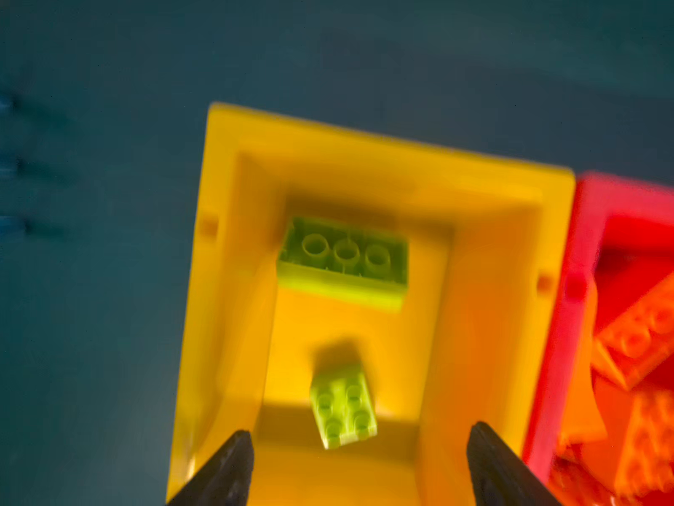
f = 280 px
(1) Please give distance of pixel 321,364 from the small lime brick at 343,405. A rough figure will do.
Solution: About 0.03 metres.
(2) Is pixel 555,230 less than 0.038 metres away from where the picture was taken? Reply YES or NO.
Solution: NO.
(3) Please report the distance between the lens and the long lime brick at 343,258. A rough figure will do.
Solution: About 0.14 metres.
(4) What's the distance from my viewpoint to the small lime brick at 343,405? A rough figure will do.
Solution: About 0.15 metres.
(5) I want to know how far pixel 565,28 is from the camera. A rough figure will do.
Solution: About 0.16 metres.
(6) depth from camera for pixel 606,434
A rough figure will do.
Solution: About 0.13 metres.
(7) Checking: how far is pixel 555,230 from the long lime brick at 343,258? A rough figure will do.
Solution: About 0.08 metres.
